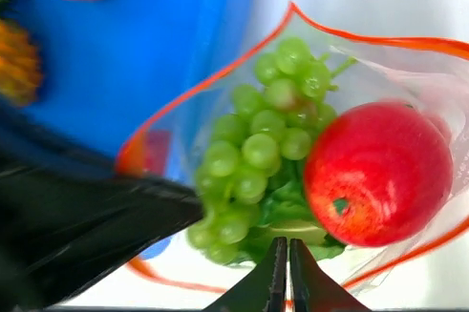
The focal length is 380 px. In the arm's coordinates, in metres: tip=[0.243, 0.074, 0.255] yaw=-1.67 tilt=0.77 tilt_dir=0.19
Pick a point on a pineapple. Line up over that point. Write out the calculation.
Pineapple: pixel (10, 57)
Where the gripper would land: (314, 219)
Offset right in the picture ≈ -0.352 m
Offset up in the picture ≈ 0.134 m
Picture right, in the arm's axes = (cos(yaw), sin(yaw)) = (cos(-1.67), sin(-1.67)) = (-0.099, -0.995)
Picture up, in the arm's axes = (-sin(yaw), cos(yaw)) = (0.995, -0.099)
Move = offset right × picture right + offset up × picture up = -0.352 × (-0.099, -0.995) + 0.134 × (0.995, -0.099) = (0.168, 0.337) m
Target = tip + move = (0.243, 0.074) + (0.168, 0.337) = (0.411, 0.411) m
Distance to move = √(0.168² + 0.337²) = 0.377 m
Lined up already (within 0.02 m)? 0.377 ≥ 0.02, so no
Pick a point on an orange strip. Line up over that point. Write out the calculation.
Orange strip: pixel (129, 164)
Where the gripper would land: (314, 219)
Offset right in the picture ≈ -0.072 m
Offset up in the picture ≈ 0.032 m
Picture right, in the arm's axes = (cos(yaw), sin(yaw)) = (cos(-1.67), sin(-1.67)) = (-0.099, -0.995)
Picture up, in the arm's axes = (-sin(yaw), cos(yaw)) = (0.995, -0.099)
Move = offset right × picture right + offset up × picture up = -0.072 × (-0.099, -0.995) + 0.032 × (0.995, -0.099) = (0.039, 0.068) m
Target = tip + move = (0.243, 0.074) + (0.039, 0.068) = (0.282, 0.142) m
Distance to move = √(0.039² + 0.068²) = 0.078 m
Lined up already (within 0.02 m)? 0.078 ≥ 0.02, so no
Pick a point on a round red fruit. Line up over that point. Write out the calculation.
Round red fruit: pixel (379, 165)
Where the gripper would land: (314, 219)
Offset right in the picture ≈ 0.033 m
Offset up in the picture ≈ 0.029 m
Picture right, in the arm's axes = (cos(yaw), sin(yaw)) = (cos(-1.67), sin(-1.67)) = (-0.099, -0.995)
Picture up, in the arm's axes = (-sin(yaw), cos(yaw)) = (0.995, -0.099)
Move = offset right × picture right + offset up × picture up = 0.033 × (-0.099, -0.995) + 0.029 × (0.995, -0.099) = (0.026, -0.036) m
Target = tip + move = (0.243, 0.074) + (0.026, -0.036) = (0.269, 0.038) m
Distance to move = √(0.026² + (-0.036)²) = 0.044 m
Lined up already (within 0.02 m)? 0.044 ≥ 0.02, so no
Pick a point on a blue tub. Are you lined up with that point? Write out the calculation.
Blue tub: pixel (122, 52)
Where the gripper would land: (314, 219)
Offset right in the picture ≈ -0.262 m
Offset up in the picture ≈ 0.147 m
Picture right, in the arm's axes = (cos(yaw), sin(yaw)) = (cos(-1.67), sin(-1.67)) = (-0.099, -0.995)
Picture up, in the arm's axes = (-sin(yaw), cos(yaw)) = (0.995, -0.099)
Move = offset right × picture right + offset up × picture up = -0.262 × (-0.099, -0.995) + 0.147 × (0.995, -0.099) = (0.172, 0.246) m
Target = tip + move = (0.243, 0.074) + (0.172, 0.246) = (0.415, 0.320) m
Distance to move = √(0.172² + 0.246²) = 0.300 m
Lined up (within 0.02 m)? 0.300 ≥ 0.02, so no
